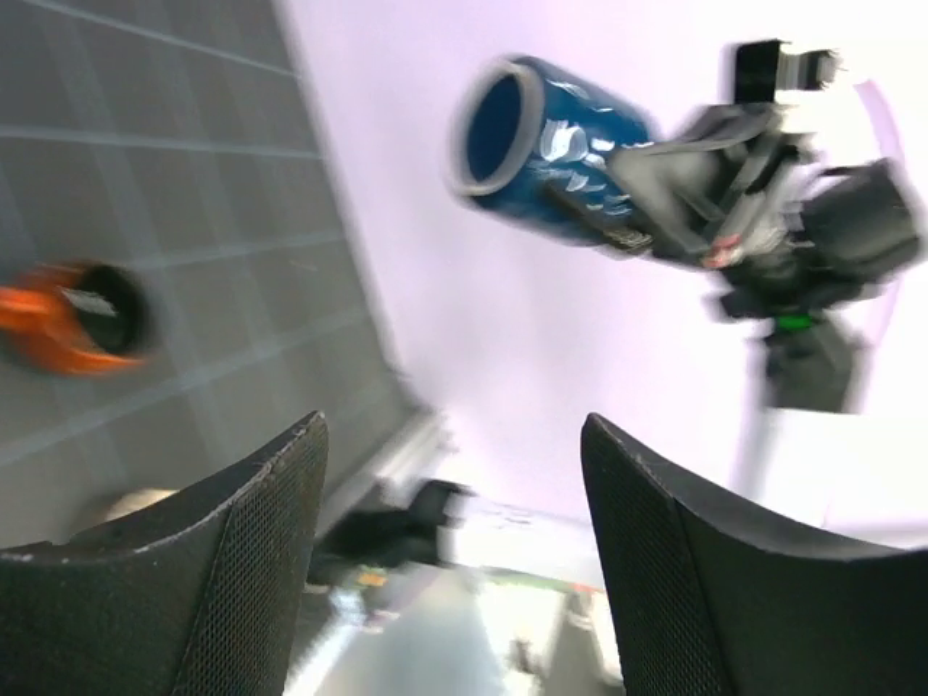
The dark blue mug near (540,131) lies ahead of the gripper tips, along the gripper axis, by 17 centimetres.
Along where the gripper points, the separation between its tips and the orange-brown mug near (79,318) is 19 centimetres.
The side-to-side move that centers the gripper on the dark blue mug near (540,131) is 4 centimetres right.
The off-center distance of the orange-brown mug near (79,318) from the gripper centerline is 27 centimetres left.
